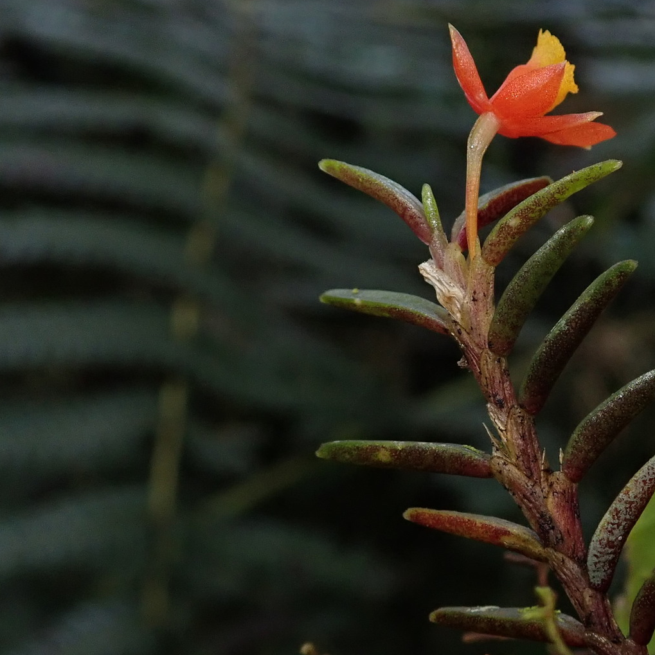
| the orchid plant at pixel (522, 402) → the orange flower at pixel (521, 109) length | 2.4 centimeters |
| the flower stem at pixel (475, 173) → pixel (511, 396) length | 1.8 centimeters |
| pixel (469, 283) → pixel (531, 109) length | 1.6 centimeters |
